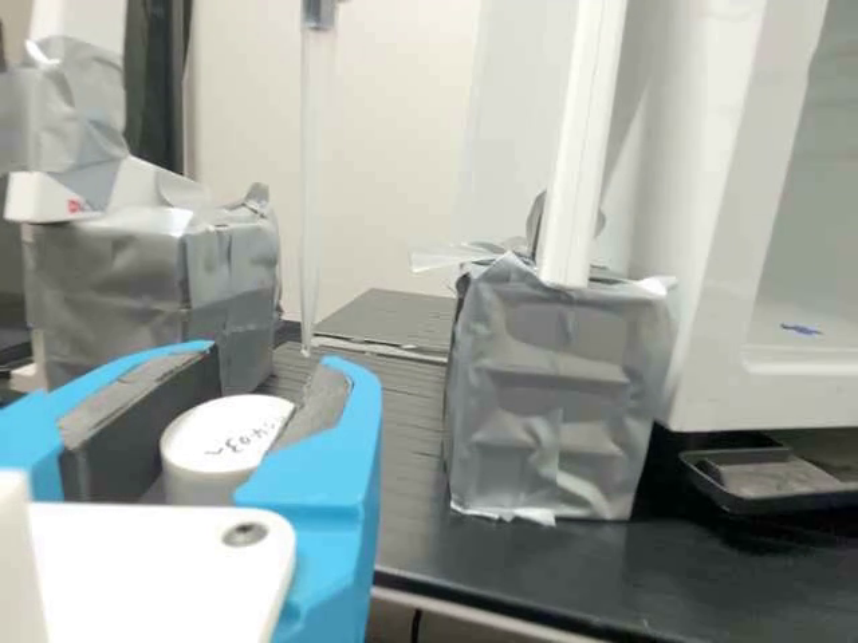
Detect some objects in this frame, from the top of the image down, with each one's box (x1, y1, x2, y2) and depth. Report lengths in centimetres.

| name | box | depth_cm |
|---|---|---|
| white machine | [460, 0, 858, 431] | 27.0 |
| gray tape-wrapped block | [0, 36, 127, 174] | 29.1 |
| gray tape-wrapped block | [24, 186, 279, 394] | 30.2 |
| gray tape-wrapped block | [445, 255, 670, 522] | 26.8 |
| black flat panel | [316, 289, 456, 352] | 62.4 |
| black plastic tray | [680, 446, 858, 514] | 28.5 |

